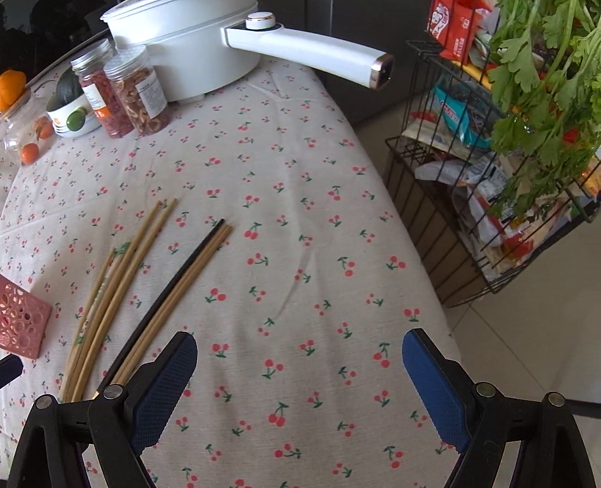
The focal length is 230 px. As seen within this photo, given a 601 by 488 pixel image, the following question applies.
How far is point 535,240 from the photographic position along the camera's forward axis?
0.826 feet

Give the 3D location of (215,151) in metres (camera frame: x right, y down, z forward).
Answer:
(-0.100, -0.118, 0.297)

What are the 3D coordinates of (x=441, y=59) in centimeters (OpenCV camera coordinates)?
(17.3, -23.9, 24.7)

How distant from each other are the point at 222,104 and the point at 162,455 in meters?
0.42

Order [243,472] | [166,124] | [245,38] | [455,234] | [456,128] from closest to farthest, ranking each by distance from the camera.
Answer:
[243,472]
[245,38]
[456,128]
[166,124]
[455,234]

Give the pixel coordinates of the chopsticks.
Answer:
[124, 289]

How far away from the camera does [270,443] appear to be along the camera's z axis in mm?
163

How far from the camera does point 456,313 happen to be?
1.752 feet

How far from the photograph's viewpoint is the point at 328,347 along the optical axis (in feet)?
0.65

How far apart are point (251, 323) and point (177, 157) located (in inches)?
8.72

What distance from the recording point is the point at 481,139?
264 mm

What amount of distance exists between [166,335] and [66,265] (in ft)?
0.55

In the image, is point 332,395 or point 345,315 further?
point 345,315

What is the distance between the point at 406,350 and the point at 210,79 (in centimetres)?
39.6

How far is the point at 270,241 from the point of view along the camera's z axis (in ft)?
0.80

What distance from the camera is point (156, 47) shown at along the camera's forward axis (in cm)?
23.7

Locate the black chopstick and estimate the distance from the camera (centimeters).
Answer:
(177,278), 22.4 centimeters

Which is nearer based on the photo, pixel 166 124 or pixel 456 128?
pixel 456 128

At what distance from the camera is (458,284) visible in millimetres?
410
